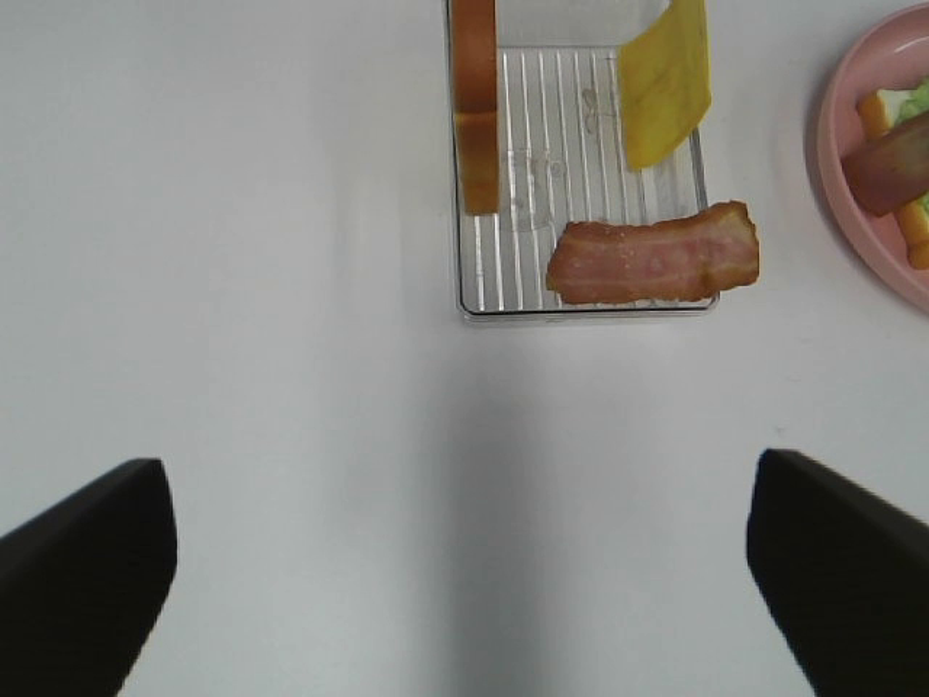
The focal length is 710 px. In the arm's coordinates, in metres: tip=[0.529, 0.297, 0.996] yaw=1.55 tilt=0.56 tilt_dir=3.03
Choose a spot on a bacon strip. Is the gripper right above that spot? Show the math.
Bacon strip: at (701, 254)
Going straight down, the gripper lands at: (422, 472)
Error right in the image ≈ 0.140 m
Error up in the image ≈ 0.111 m
Image right, in the arm's axes = (cos(yaw), sin(yaw)) = (cos(1.55), sin(1.55)) = (0.021, 1.000)
Image up, in the arm's axes = (-sin(yaw), cos(yaw)) = (-1.000, 0.021)
Move = error right × image right + error up × image up = 0.140 × (0.021, 1.000) + 0.111 × (-1.000, 0.021) = (-0.108, 0.142) m
Goal = tip + move = (0.529, 0.297) + (-0.108, 0.142) = (0.421, 0.439) m
Length of the move = √((-0.108)² + 0.142²) = 0.178 m
Lined up (within 0.02 m)? 0.178 ≥ 0.02, so no
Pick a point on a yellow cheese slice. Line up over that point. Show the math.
Yellow cheese slice: at (665, 61)
Going straight down, the gripper lands at: (422, 472)
Error right in the image ≈ 0.130 m
Error up in the image ≈ 0.226 m
Image right, in the arm's axes = (cos(yaw), sin(yaw)) = (cos(1.55), sin(1.55)) = (0.021, 1.000)
Image up, in the arm's axes = (-sin(yaw), cos(yaw)) = (-1.000, 0.021)
Move = error right × image right + error up × image up = 0.130 × (0.021, 1.000) + 0.226 × (-1.000, 0.021) = (-0.223, 0.135) m
Goal = tip + move = (0.529, 0.297) + (-0.223, 0.135) = (0.306, 0.432) m
Length of the move = √((-0.223)² + 0.135²) = 0.261 m
Lined up to begin with (within 0.02 m)? 0.261 ≥ 0.02, so no
